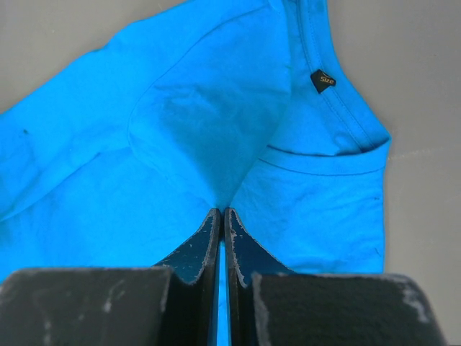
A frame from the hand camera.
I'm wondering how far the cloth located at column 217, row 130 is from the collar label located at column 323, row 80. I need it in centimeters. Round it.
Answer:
10 centimeters.
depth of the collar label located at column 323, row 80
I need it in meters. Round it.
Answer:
0.23 meters.
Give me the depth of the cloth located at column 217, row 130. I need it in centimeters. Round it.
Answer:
20 centimeters.
